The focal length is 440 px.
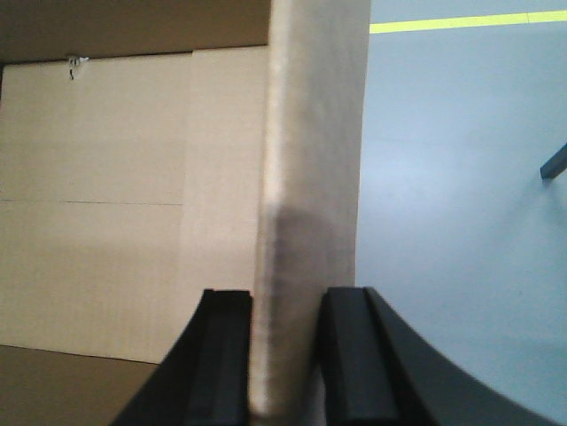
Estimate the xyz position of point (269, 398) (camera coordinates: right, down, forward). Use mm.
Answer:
(-3, 38, 82)

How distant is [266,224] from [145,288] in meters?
0.287

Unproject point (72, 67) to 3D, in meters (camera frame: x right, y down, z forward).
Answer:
(-0.179, -0.111, 0.375)

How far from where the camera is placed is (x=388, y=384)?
81 millimetres

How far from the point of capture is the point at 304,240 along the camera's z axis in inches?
3.74

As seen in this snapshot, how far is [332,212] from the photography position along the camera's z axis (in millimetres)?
124

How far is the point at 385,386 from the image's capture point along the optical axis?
8.0 centimetres

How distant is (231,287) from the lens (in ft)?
1.116

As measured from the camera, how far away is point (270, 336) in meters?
0.084

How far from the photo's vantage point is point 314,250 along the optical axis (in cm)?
10.3

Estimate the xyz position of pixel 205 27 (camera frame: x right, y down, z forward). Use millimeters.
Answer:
(-57, -124, 321)

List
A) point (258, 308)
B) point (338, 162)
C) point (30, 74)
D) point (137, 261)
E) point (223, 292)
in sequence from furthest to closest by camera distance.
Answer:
point (30, 74) → point (137, 261) → point (338, 162) → point (223, 292) → point (258, 308)

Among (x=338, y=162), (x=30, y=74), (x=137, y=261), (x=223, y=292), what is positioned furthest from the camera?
(x=30, y=74)

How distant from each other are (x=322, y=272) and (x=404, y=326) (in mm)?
26

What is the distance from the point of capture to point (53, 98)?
0.399 m

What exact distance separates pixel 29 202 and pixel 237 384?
1.283 ft

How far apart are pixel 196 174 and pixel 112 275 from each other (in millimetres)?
103

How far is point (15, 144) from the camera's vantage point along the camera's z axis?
1.363ft

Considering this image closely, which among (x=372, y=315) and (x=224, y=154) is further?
(x=224, y=154)

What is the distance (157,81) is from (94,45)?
53 millimetres

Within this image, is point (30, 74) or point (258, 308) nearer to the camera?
point (258, 308)

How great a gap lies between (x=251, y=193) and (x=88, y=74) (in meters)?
0.183

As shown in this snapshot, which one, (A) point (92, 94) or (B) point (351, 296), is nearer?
(B) point (351, 296)
